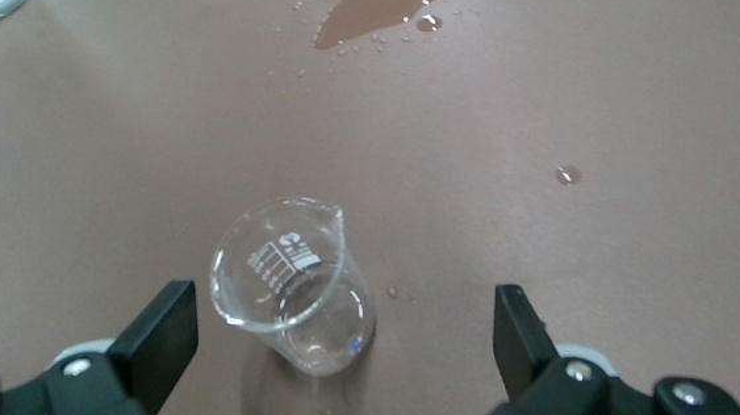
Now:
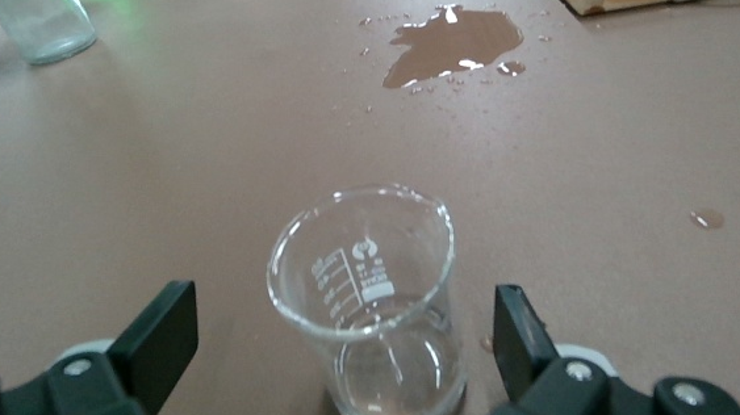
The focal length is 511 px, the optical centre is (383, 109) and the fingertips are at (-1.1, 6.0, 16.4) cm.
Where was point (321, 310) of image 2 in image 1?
[261, 287]
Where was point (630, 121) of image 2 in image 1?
[524, 80]
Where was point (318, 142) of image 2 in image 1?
[258, 111]
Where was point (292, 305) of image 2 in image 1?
[236, 293]
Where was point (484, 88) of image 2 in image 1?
[404, 47]
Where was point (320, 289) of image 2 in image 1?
[257, 272]
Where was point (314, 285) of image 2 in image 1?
[252, 272]
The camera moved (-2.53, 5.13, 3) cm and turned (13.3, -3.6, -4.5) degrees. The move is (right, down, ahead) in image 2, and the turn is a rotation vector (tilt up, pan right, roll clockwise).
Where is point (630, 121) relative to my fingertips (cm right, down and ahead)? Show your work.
In image 1: (524, 80)
Lens distortion: small
Corrected for the turn = (524, 80) rotated by (-13.3, 3.6, 4.5) degrees = (559, 213)
Parallax in y = 213 - 121 = 92 px
Pixels from centre = 213 - 109 = 104 px
Depth = (focal length * move down - pixels from centre * move ahead) / parallax = (511 * 5.13 - 104 * 3) / 92 = (2621.43 - 312) / 92 = 2309.43 / 92 = 25.1 cm
Right of the camera = (x - centre x) * depth / focal length = (630 - 383) * 25.1 / 511 = 12.1 cm
Down from the camera = (y - centre y) * depth / focal length = (121 - 109) * 25.1 / 511 = 0.6 cm
From the fingertips = (right, down, depth) - fingertips = (12.1, 0.6, 25.1) - (-1.1, 6.0, 16.4) = (13.2, -5.4, 8.7) cm
Is that point where the fingertips would close? no
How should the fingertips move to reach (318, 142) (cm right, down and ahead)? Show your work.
In image 1: (258, 111)
Lens distortion: small
Corrected for the turn = (258, 111) rotated by (-13.3, 3.6, 4.5) degrees = (284, 222)
Parallax in y = 222 - 142 = 80 px
Pixels from centre = 222 - 109 = 113 px
Depth = (focal length * move down - pixels from centre * move ahead) / parallax = (511 * 5.13 - 113 * 3) / 80 = (2621.43 - 339) / 80 = 2282.43 / 80 = 28.5 cm
Right of the camera = (x - centre x) * depth / focal length = (318 - 383) * 28.5 / 511 = -3.6 cm
Down from the camera = (y - centre y) * depth / focal length = (142 - 109) * 28.5 / 511 = 1.8 cm
From the fingertips = (right, down, depth) - fingertips = (-3.6, 1.8, 28.5) - (-1.1, 6.0, 16.4) = (-2.5, -4.2, 12.1) cm
Is that point where the fingertips would close? no
